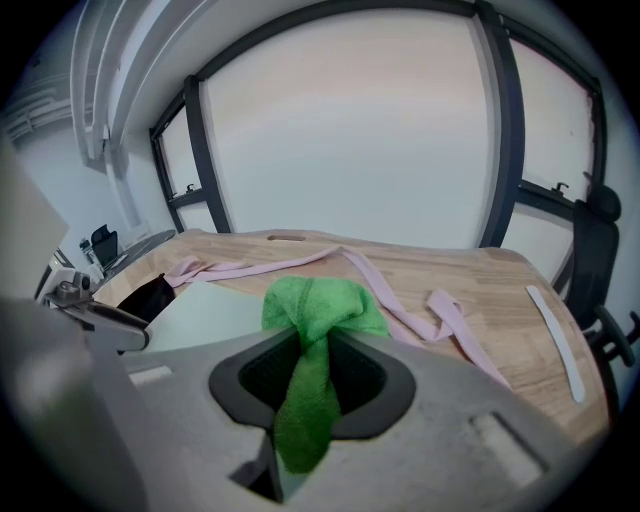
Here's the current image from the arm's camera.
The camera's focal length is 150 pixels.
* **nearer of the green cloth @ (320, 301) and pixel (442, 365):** pixel (442, 365)
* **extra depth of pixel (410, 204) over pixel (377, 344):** 52.4 centimetres
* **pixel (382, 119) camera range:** 45.8 centimetres
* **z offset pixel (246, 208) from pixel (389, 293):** 75.3 centimetres
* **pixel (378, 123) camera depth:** 47.2 centimetres
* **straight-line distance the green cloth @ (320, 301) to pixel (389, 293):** 14.6 centimetres
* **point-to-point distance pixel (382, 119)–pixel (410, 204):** 37.6 centimetres
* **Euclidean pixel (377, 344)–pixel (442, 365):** 3.3 centimetres
